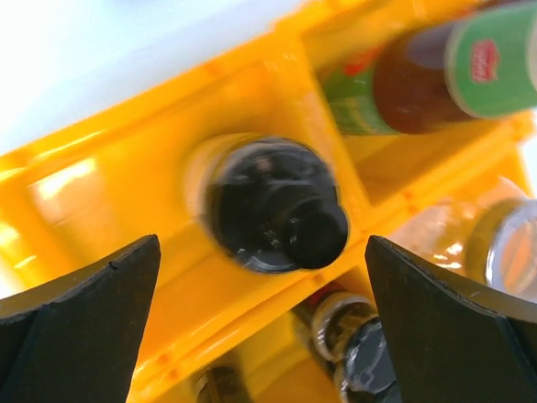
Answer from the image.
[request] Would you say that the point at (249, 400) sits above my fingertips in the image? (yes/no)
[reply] No
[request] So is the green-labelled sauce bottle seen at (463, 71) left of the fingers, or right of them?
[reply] Right
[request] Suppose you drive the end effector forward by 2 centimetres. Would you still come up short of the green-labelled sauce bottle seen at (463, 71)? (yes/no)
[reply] Yes
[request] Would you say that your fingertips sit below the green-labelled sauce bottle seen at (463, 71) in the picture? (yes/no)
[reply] Yes
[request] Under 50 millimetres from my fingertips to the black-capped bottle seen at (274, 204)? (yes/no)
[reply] Yes
